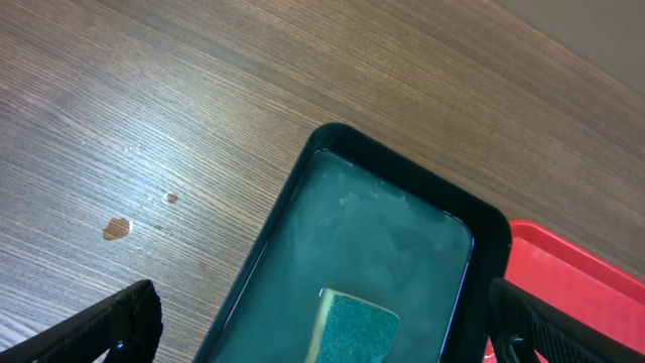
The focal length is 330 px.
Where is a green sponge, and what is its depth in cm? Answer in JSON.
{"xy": [357, 326], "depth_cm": 23.0}
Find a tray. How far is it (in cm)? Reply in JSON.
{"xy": [337, 139], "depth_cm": 27.0}
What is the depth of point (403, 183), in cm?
28.7
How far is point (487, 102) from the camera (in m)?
0.351
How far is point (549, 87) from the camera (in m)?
0.379
